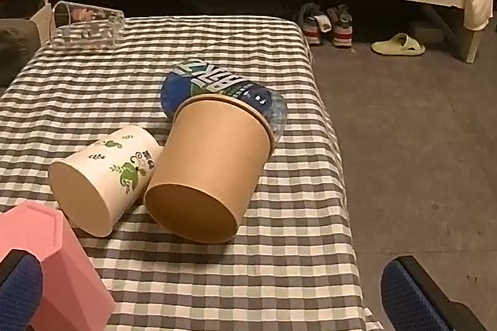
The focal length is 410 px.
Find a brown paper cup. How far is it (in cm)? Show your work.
Location: (219, 143)
Edges: (181, 236), (236, 100)
Apparent size = √((236 − 181)² + (236 − 100)²) = 147 px
Real size ≈ 11.4 cm
Depth = focal length × real size / apparent size = 410 × 11.4 / 147 = 31.8 cm
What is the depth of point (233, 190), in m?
0.28
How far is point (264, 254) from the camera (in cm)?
30.7
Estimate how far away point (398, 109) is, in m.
1.30
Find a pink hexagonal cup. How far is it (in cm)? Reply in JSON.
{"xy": [75, 306], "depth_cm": 22.8}
